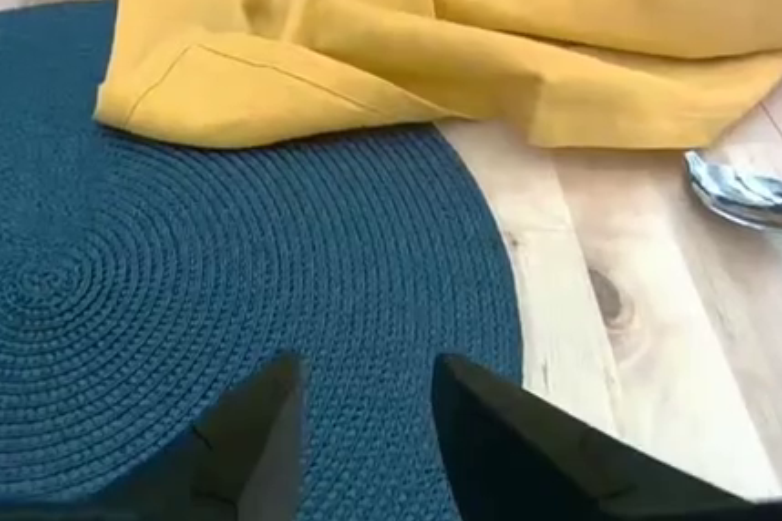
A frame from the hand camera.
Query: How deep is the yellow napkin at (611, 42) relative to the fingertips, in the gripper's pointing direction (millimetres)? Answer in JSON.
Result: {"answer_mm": 231}
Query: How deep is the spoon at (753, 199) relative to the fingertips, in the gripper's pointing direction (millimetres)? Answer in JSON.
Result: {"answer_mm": 154}
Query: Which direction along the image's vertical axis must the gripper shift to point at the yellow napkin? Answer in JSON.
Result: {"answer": "up"}
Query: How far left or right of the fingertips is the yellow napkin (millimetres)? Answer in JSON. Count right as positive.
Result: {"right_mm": 146}
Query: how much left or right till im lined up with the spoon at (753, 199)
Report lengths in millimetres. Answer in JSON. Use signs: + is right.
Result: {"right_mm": 183}
